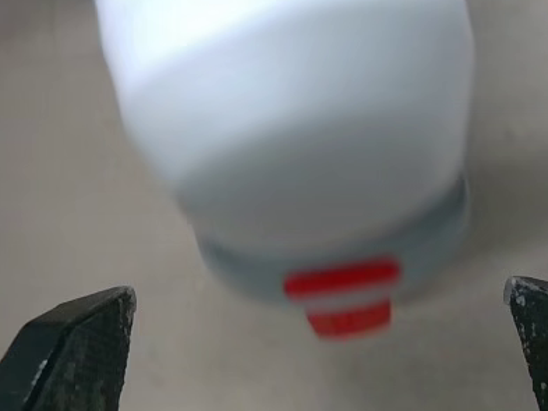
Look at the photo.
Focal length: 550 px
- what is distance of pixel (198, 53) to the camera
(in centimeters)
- I'd estimate 6.6 cm.
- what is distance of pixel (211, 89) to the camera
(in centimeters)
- I'd estimate 6.7 cm.
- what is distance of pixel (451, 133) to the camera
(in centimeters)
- I'd estimate 7.7 cm.
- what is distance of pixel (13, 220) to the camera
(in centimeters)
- I'd estimate 18.6 cm.
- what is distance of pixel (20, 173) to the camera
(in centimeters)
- I'd estimate 19.3 cm.
